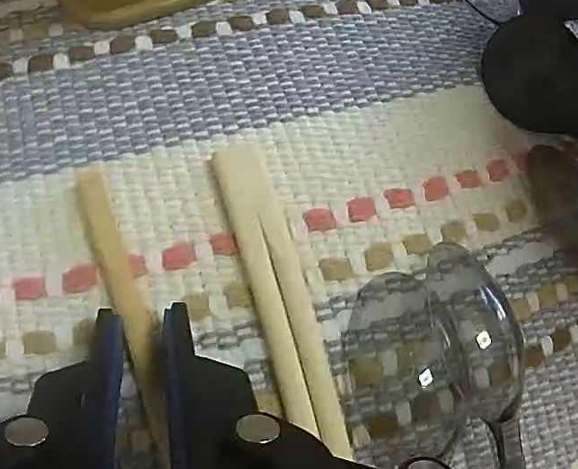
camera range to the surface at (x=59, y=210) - 132 mm
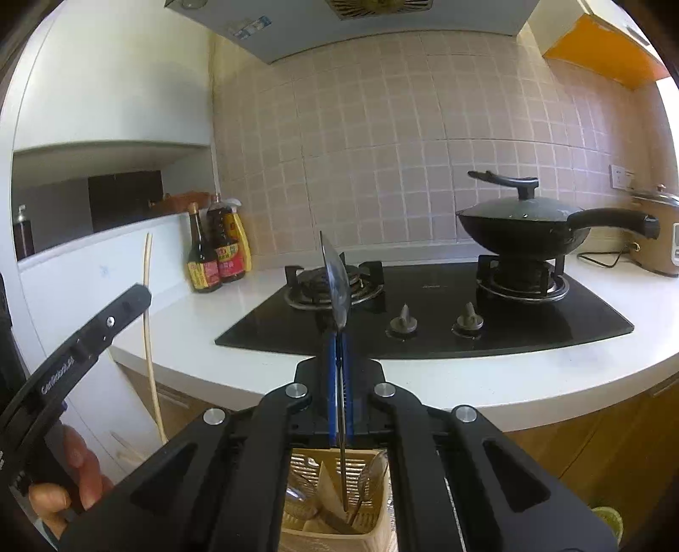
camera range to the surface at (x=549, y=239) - 310 mm
